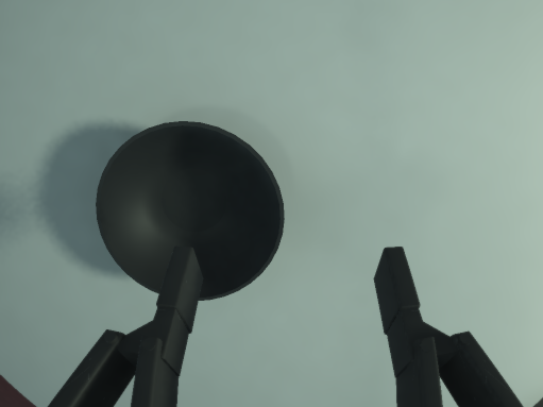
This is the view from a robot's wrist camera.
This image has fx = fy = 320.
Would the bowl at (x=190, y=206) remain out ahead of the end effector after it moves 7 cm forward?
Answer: Yep.
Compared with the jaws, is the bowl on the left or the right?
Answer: Left, I think.
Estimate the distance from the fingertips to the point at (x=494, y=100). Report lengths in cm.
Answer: I estimate 30.0 cm.
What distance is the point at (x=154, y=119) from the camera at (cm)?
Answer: Its depth is about 24.0 cm.
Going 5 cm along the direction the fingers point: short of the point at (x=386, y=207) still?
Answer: Yep.
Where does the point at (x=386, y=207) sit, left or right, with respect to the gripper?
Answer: Confirmed: right.
